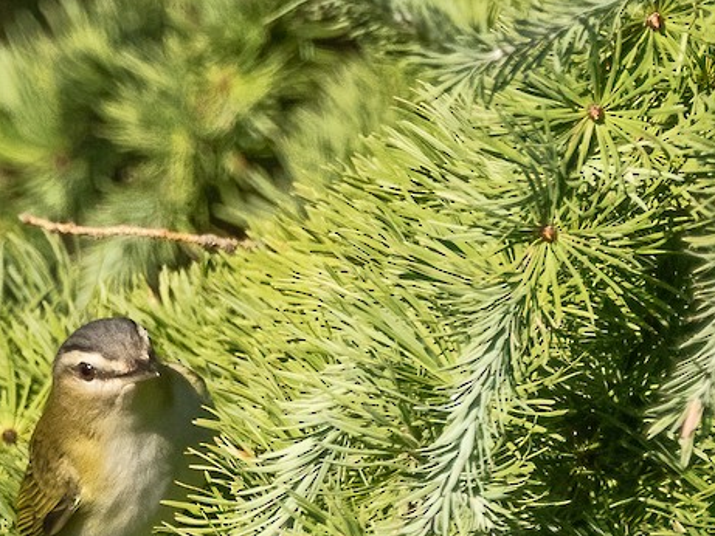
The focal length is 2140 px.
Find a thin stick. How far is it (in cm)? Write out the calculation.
Pixel: (135, 233)
Edges: (22, 220), (248, 243)
Size in the image = √((248 - 22)² + (243 - 220)²) = 227 px
Real size ≈ 8.9 cm
Distance from the camera = focal length · real size / size in the image = 2140 · 8.9 / 227 = 83.9 cm
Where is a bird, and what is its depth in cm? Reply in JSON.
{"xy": [109, 453], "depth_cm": 86.4}
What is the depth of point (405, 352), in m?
0.581
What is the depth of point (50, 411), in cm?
79.3
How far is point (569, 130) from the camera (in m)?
0.580
